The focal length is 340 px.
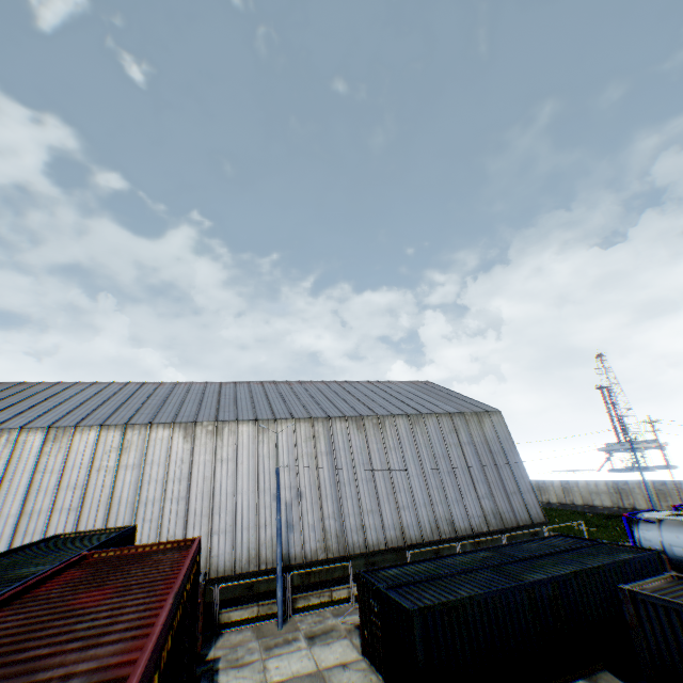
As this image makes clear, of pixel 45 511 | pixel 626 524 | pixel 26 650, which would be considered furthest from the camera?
pixel 626 524

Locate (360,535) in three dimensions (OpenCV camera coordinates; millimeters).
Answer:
(1290, 13382, 23594)

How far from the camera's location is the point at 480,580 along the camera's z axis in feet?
43.7

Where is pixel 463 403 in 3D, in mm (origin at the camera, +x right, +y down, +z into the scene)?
(12512, 6393, 34969)

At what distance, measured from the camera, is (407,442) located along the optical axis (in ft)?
93.8

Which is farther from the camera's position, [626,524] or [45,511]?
[626,524]

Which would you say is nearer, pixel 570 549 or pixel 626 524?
pixel 570 549

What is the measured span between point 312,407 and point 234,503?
10.2m

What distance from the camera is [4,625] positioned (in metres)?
4.18

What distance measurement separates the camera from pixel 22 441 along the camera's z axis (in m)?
21.3

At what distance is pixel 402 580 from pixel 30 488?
21.7 meters

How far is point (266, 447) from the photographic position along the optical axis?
25.2 m

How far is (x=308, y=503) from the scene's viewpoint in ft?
78.2

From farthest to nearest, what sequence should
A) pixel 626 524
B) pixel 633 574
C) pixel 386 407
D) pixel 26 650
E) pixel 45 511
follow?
pixel 386 407
pixel 626 524
pixel 45 511
pixel 633 574
pixel 26 650

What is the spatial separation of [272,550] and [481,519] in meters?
16.1

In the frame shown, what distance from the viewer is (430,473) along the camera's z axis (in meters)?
27.6

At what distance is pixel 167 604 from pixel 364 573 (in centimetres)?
1328

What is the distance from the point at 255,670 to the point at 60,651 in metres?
14.7

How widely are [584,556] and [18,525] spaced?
2902 cm

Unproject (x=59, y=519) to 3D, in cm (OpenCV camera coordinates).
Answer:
(-1625, 1023, 1966)

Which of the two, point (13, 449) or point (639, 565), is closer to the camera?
point (639, 565)

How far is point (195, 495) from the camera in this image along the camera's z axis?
874 inches

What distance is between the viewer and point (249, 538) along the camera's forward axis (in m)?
21.7
